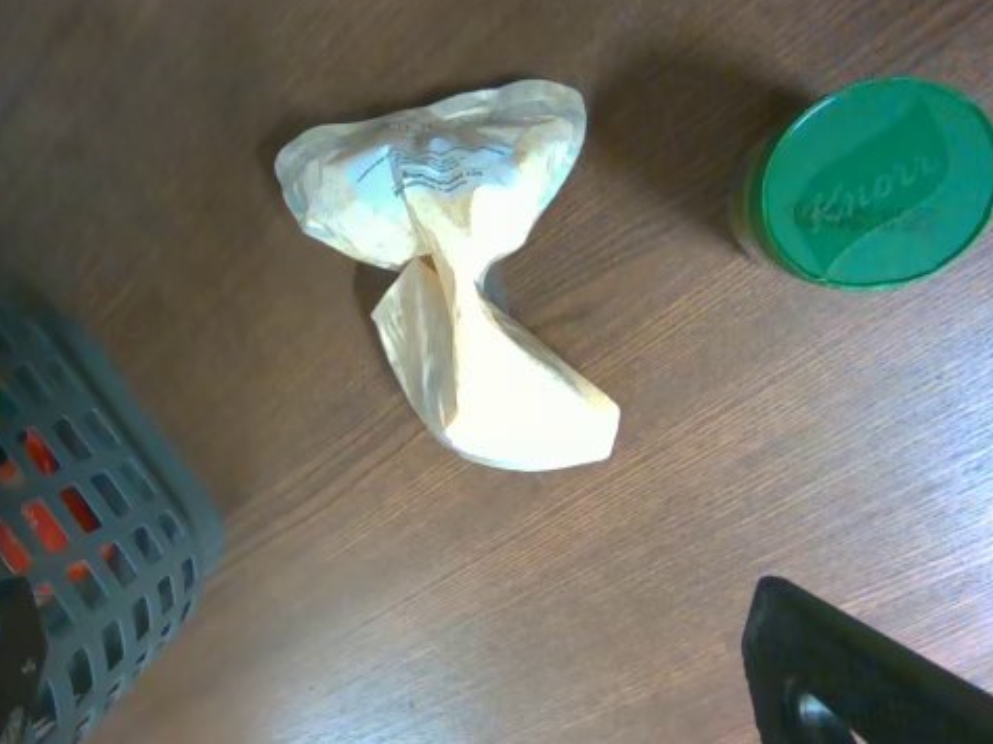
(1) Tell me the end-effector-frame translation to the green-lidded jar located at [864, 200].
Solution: 148 millimeters right, 29 millimeters up, 148 millimeters forward
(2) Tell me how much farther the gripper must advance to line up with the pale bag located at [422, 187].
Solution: around 203 millimeters
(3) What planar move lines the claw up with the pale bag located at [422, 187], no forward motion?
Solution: 7 millimeters right, 23 millimeters up
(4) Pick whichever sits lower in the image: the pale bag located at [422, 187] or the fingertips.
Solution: the fingertips
